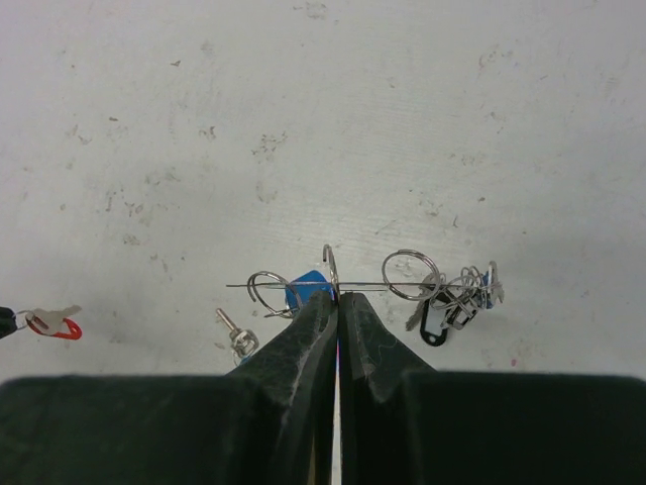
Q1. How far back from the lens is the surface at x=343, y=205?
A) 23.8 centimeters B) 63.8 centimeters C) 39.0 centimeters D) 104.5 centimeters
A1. C) 39.0 centimeters

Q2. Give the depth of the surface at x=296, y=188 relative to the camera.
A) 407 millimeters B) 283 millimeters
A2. A) 407 millimeters

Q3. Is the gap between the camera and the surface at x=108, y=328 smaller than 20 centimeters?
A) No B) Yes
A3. A) No

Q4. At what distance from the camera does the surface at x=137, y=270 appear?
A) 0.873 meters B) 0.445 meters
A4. B) 0.445 meters

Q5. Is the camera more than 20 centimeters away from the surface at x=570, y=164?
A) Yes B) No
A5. A) Yes

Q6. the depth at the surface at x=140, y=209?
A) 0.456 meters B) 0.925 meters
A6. A) 0.456 meters

